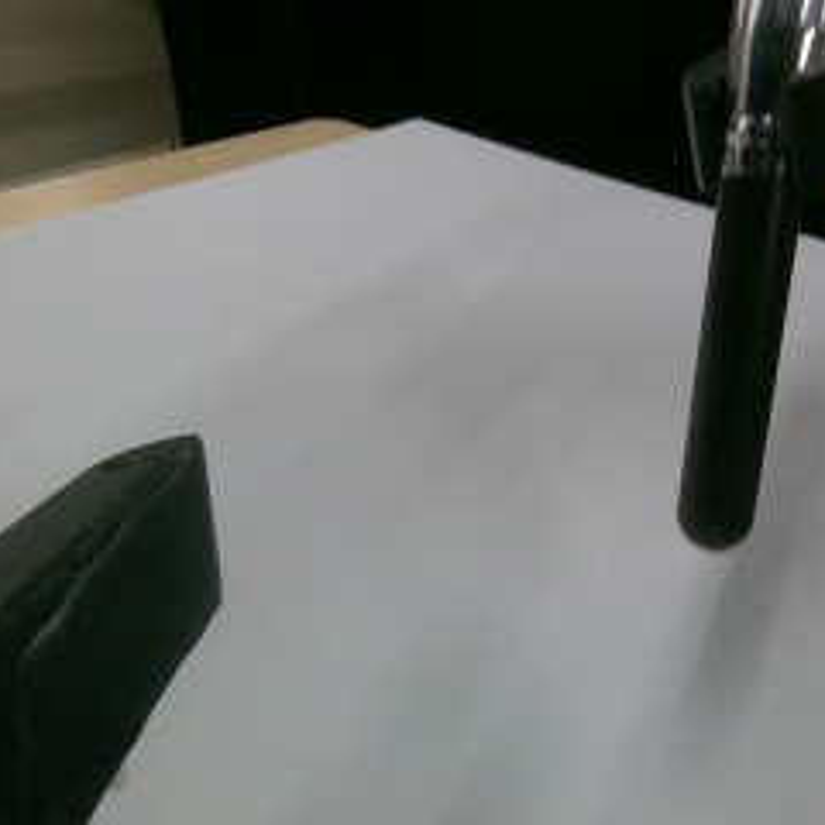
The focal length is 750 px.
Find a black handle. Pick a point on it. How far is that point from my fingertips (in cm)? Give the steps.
Where the fingertips would meet: pixel (556, 461), depth ≈ 11.4 cm
Black handle: pixel (757, 225), depth ≈ 14.4 cm
Forward = object depth − fingertip depth = 14.4 − 11.4 = 3.0 cm
Right of the fingertips ≈ 4.2 cm
Down from the fingertips ≈ -4.4 cm
Straight-line distance = √(forward² + right² + down²) = √(3.0² + 4.2² + (-4.4)²) = 6.8 cm
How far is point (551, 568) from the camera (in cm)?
24.0
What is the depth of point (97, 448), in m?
0.258
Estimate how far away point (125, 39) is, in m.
1.551
